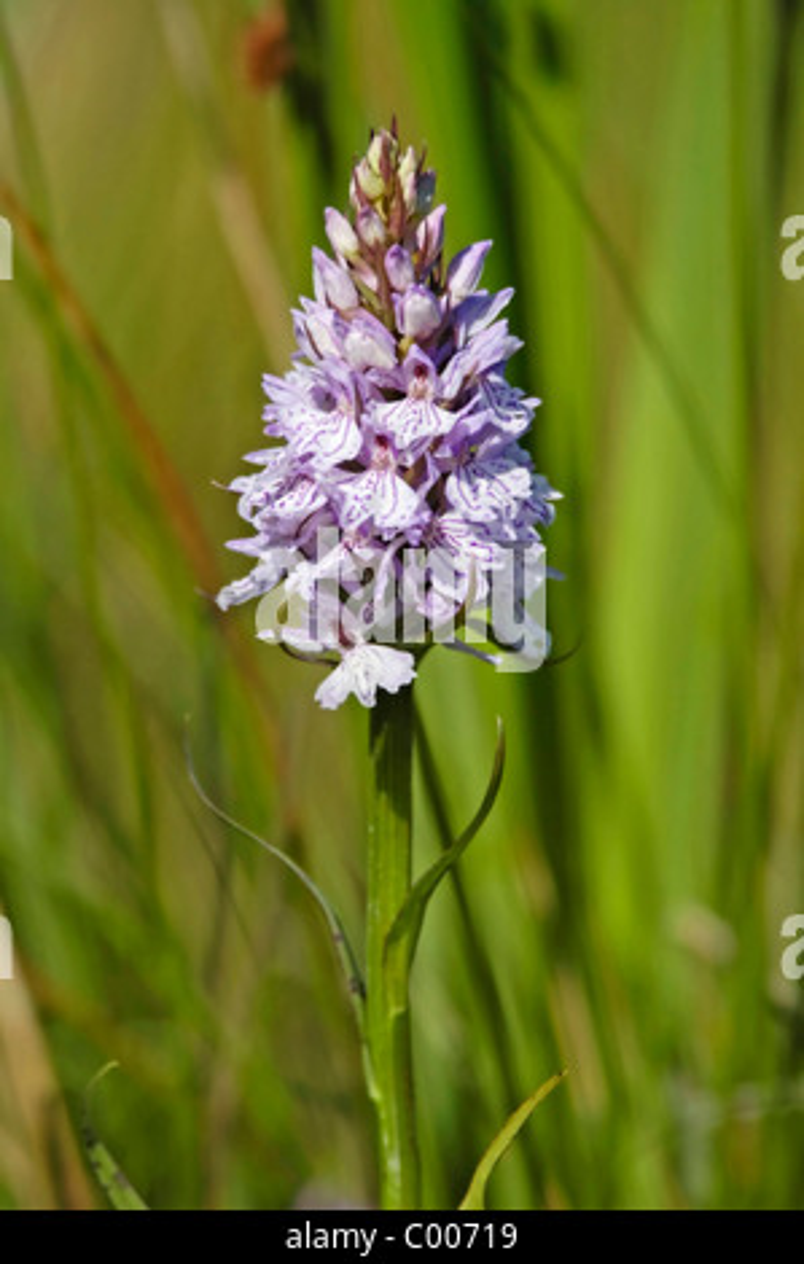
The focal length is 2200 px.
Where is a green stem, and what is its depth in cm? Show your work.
Pixel: (383, 964)
Edge pixels: (388, 695), (393, 1206)
Size in pixels = √((393 - 388)² + (1206 - 695)²) = 511 px
Real size ≈ 6.4 cm
Depth = focal length · real size / size in pixels = 2200 · 6.4 / 511 = 27.6 cm
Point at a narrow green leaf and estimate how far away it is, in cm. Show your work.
Pixel: (307, 883)
Edge pixels: (186, 743), (361, 1031)
Size in pixels = √((361 - 186)² + (1031 - 743)²) = 337 px
Real size ≈ 4.2 cm
Depth = focal length · real size / size in pixels = 2200 · 4.2 / 337 = 27.4 cm
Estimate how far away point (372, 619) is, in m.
0.27
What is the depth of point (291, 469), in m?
0.27
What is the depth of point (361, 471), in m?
0.27
